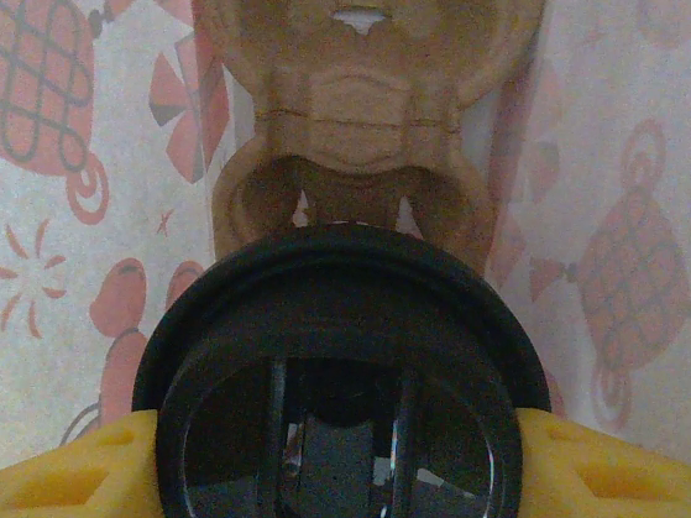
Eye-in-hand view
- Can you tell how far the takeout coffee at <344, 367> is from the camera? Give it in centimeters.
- I'd estimate 7.8 cm.
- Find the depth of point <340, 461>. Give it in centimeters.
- The camera is 8.0 cm from point <340, 461>.
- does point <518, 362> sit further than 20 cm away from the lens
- no
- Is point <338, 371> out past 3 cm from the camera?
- yes
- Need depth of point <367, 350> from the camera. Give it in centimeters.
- I'd say 7.2 cm.
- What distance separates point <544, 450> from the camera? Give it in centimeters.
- Around 7.5 cm.
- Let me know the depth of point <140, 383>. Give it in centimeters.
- It's about 9.0 cm away.
